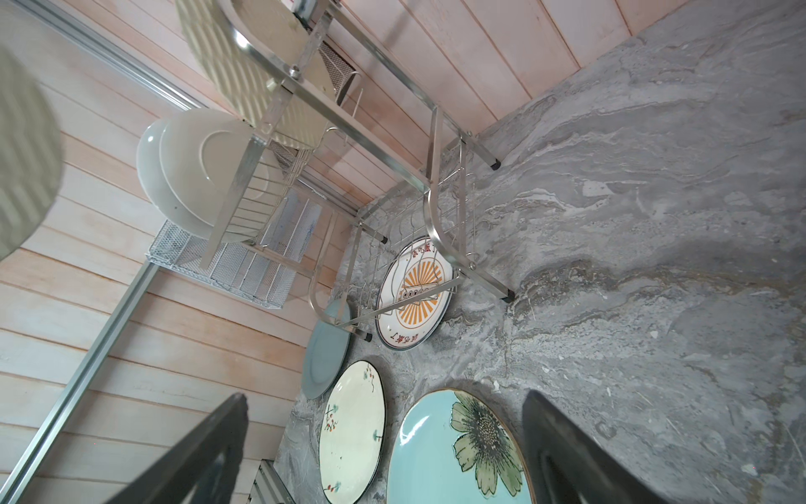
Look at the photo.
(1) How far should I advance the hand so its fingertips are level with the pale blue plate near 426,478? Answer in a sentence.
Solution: The forward offset of the pale blue plate near 426,478 from the gripper's fingertips along the tool axis is 13.1 centimetres.
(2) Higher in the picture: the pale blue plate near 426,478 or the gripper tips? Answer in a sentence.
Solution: In the picture, the gripper tips appear higher than the pale blue plate near 426,478.
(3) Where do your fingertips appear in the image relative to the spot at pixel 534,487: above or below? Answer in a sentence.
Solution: The fingertips appear above the spot at pixel 534,487 in the image.
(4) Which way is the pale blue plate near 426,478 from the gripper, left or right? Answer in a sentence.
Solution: To line up with the pale blue plate near 426,478, the gripper must shift right.
